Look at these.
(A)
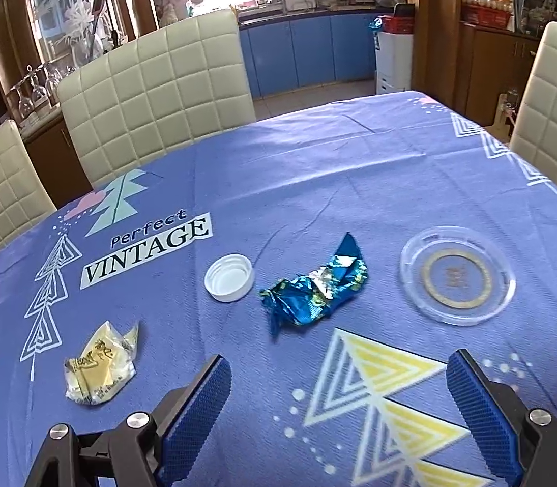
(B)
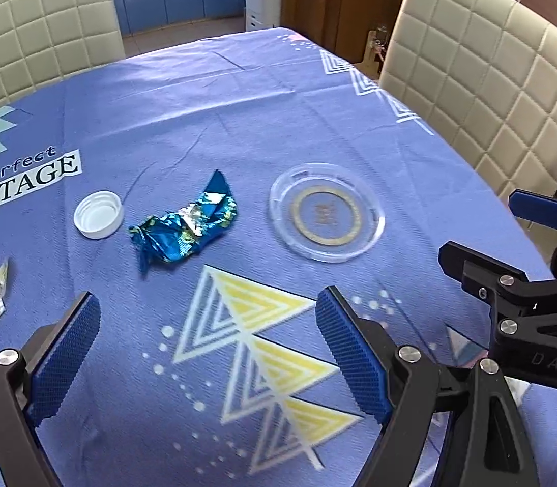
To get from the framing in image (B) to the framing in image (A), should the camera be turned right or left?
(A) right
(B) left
B

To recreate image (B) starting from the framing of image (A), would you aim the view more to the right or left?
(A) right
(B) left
A

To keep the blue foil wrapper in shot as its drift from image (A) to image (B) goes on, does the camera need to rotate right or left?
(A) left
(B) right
A

